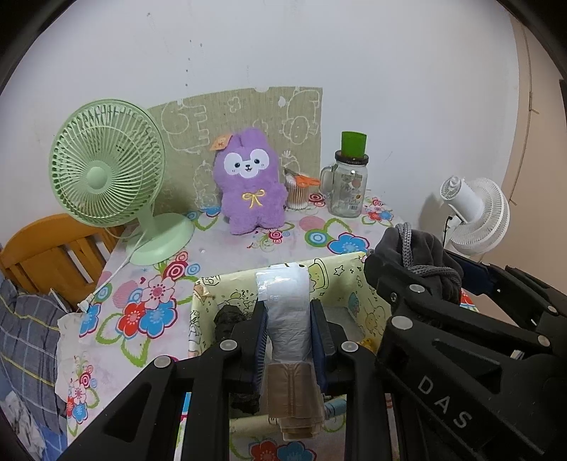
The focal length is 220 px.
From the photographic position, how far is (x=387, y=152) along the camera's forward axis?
54.1 centimetres

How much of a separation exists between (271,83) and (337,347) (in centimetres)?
50.3

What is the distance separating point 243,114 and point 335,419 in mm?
558

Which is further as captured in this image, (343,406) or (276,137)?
(276,137)

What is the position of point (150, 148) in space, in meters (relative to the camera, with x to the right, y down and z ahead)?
(-0.195, -0.143, 0.246)

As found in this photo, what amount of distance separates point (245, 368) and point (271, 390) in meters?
0.028

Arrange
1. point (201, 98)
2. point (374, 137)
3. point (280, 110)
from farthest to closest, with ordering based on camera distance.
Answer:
point (374, 137) → point (280, 110) → point (201, 98)

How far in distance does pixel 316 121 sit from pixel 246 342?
51.6 centimetres

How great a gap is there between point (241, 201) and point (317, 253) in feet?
0.572

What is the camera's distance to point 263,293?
0.109 metres

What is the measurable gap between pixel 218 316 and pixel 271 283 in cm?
13.5

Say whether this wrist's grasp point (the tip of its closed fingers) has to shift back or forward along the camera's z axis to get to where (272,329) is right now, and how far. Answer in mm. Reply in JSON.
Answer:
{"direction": "back", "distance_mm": 31}

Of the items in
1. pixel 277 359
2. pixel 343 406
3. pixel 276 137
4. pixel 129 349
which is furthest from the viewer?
pixel 276 137

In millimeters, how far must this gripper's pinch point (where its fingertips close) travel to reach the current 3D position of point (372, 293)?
132

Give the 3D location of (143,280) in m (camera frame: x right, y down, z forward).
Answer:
(-0.268, 0.061, 0.344)

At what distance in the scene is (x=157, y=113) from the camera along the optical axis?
1.158ft

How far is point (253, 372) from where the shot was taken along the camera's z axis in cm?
6.5

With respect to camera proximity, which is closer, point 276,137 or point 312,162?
point 276,137

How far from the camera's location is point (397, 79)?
0.397 metres

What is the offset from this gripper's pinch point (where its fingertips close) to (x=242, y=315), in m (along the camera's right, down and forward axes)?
(-0.046, 0.038, 0.095)

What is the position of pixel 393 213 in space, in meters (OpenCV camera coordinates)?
(0.270, -0.086, 0.494)

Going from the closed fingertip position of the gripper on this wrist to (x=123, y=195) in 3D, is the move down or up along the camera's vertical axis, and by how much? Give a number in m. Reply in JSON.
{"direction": "up", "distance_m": 0.113}

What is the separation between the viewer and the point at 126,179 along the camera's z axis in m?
0.241

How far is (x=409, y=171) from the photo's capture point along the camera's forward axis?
59.3 centimetres

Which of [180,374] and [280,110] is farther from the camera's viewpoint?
[280,110]

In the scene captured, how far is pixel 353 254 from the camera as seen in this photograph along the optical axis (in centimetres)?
24.5

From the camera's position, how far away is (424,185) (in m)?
0.644
